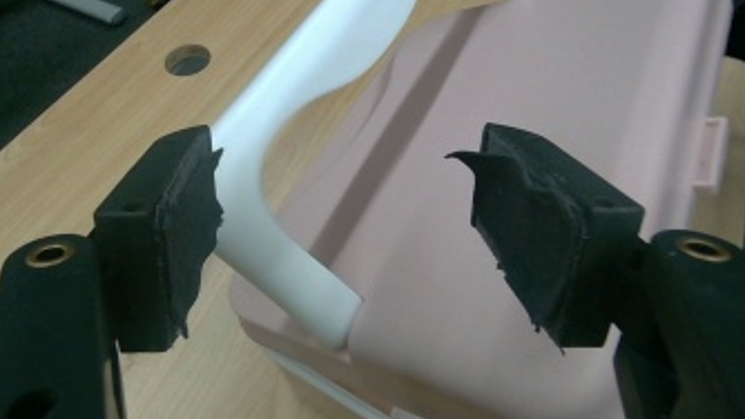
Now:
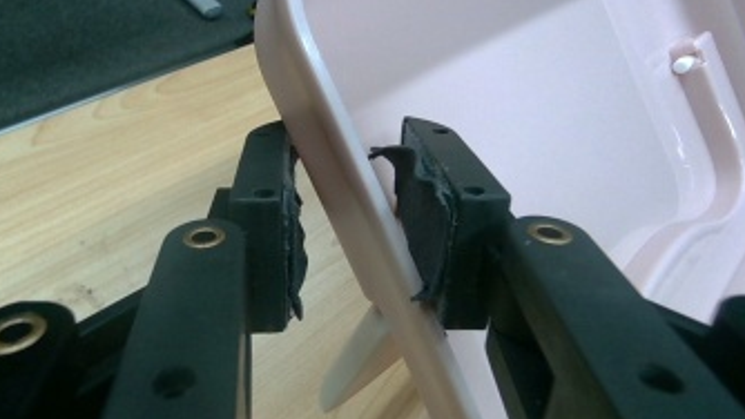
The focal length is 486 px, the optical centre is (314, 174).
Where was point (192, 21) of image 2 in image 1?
[103, 33]
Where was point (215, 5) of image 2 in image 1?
[117, 10]
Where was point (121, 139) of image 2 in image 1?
[28, 168]
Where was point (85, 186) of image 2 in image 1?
[14, 208]
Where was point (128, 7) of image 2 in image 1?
[41, 45]
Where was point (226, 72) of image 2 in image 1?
[88, 91]
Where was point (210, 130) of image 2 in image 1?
[87, 138]
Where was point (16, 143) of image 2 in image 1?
out of view
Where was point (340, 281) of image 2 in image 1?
hidden
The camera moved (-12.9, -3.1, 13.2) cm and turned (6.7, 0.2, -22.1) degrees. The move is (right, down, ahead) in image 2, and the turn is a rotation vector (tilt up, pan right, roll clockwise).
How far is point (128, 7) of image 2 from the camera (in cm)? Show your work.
Match in image 1: (41, 45)
Lens distortion: small
Corrected for the turn = (41, 45) rotated by (-6.7, -0.2, 22.1) degrees = (104, 13)
Disparity in x = 104 - 128 = -24 px
Pixels from centre = 104 - 314 = -210 px
Depth = (focal length × move right - pixels from centre × move ahead) / disparity = (486 × (-12.9) - (-210) × 13.2) / (-24) = (-6269.4 - (-2772)) / (-24) = -3497.4 / (-24) = 145.7 cm
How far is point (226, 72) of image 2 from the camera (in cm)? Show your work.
Match in image 1: (88, 91)
Lens distortion: small
Corrected for the turn = (88, 91) rotated by (-6.7, -0.2, 22.1) degrees = (127, 70)
Disparity in x = 127 - 226 = -99 px
Pixels from centre = 127 - 314 = -187 px
Depth = (focal length × move right - pixels from centre × move ahead) / disparity = (486 × (-12.9) - (-187) × 13.2) / (-99) = (-6269.4 - (-2468.4)) / (-99) = -3801 / (-99) = 38.4 cm
